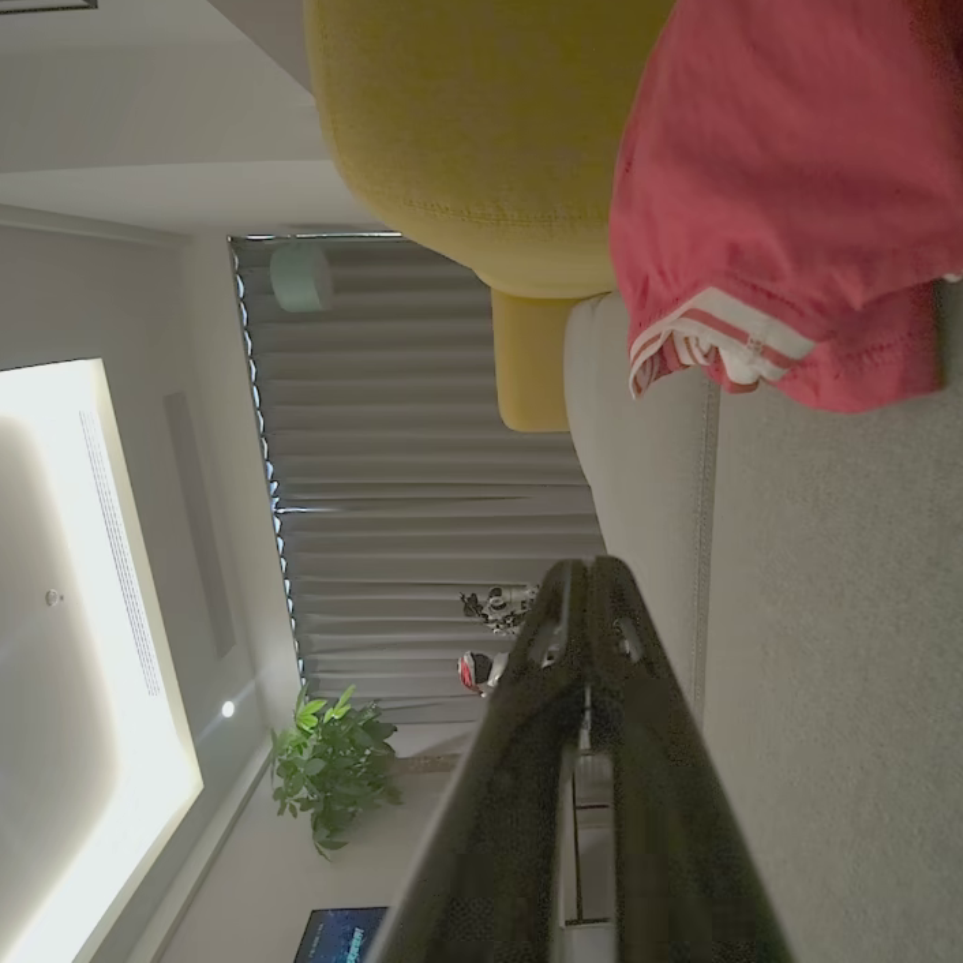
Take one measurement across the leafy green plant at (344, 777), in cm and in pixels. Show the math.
True size ≈ 63.1 cm
Opposite edges: (295, 721), (372, 809)
Size in the image = √((372 − 295)² + (809 − 721)²) = 117 px
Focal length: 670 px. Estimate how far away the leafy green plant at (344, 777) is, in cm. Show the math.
Depth = focal length × true size ÷ size in the image = 670 × 63.1 ÷ 117 = 361.3 cm
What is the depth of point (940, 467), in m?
0.19
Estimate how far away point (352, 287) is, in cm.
364.5
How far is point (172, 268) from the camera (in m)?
3.40
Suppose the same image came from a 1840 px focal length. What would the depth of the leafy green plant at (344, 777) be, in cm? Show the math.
Depth = focal length × true size ÷ size in the image = 1840 × 63.1 ÷ 117 = 992.3 cm
